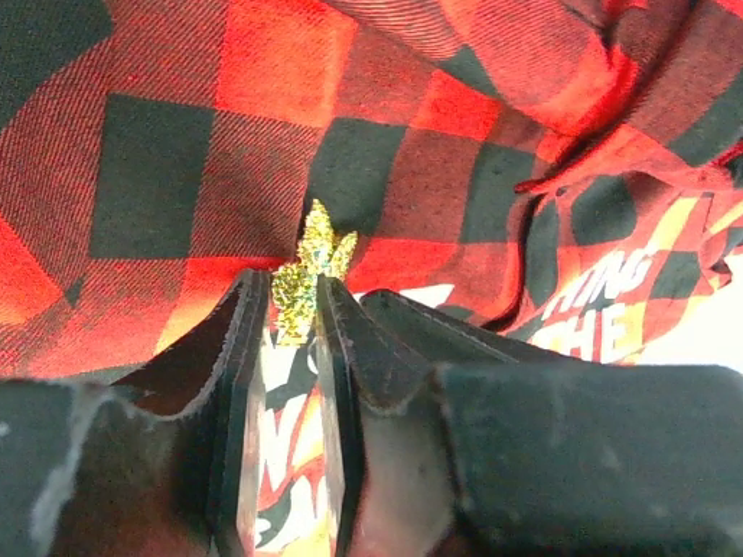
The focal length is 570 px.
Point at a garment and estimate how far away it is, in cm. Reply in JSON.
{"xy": [114, 69], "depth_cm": 11.0}
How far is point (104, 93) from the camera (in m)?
0.11
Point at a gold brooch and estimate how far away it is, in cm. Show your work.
Position in the image: (325, 253)
Edge pixels: (279, 332), (333, 231)
Size in pixels = √((333 - 279)² + (332 - 231)²) = 115 px
Actual size ≈ 3.2 cm
Distance from the camera = focal length × actual size / size in pixels = 570 × 3.2 / 115 = 15.9 cm
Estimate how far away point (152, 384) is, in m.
0.08
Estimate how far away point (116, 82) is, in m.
0.11
